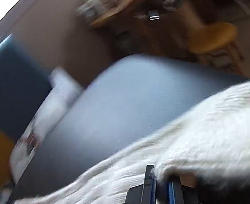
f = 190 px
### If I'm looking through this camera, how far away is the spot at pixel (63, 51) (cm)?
122.2

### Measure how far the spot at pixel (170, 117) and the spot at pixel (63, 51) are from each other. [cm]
114.2

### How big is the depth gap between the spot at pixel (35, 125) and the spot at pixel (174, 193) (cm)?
72.1

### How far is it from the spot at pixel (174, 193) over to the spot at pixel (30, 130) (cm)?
86.3

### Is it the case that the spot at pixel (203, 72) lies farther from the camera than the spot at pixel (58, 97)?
No

